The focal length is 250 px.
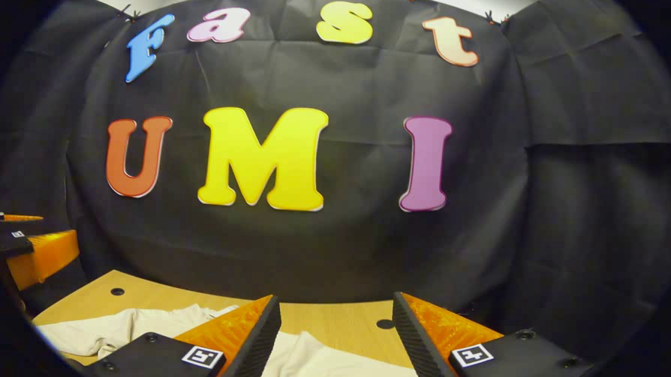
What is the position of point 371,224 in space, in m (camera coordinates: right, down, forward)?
(0.105, 0.121, 0.696)

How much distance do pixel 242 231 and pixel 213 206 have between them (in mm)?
119

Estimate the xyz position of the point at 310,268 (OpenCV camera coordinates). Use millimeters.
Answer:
(-77, 278, 695)

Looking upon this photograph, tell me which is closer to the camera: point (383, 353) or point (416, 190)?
point (383, 353)

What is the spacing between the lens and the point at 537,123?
619 mm

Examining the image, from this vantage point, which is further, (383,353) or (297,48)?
(297,48)

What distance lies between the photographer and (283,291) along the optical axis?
0.693 meters

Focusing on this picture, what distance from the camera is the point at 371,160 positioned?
0.690 m

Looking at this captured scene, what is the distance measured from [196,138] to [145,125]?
245mm

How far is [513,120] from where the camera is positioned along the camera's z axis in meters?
0.688

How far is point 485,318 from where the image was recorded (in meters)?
0.672

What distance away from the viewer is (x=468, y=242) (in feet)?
2.339

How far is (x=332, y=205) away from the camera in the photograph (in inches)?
26.81

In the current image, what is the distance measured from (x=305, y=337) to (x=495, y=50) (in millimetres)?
1359

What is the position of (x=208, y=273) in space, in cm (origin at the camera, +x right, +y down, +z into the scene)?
(-40.9, 30.9, 65.1)

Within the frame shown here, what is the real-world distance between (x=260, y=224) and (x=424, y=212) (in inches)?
19.64

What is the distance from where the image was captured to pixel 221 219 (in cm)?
64.6

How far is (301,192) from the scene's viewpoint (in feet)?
2.193

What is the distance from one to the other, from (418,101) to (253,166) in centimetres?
56.7

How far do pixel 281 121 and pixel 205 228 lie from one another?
42.9cm

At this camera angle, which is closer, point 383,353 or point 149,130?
point 383,353
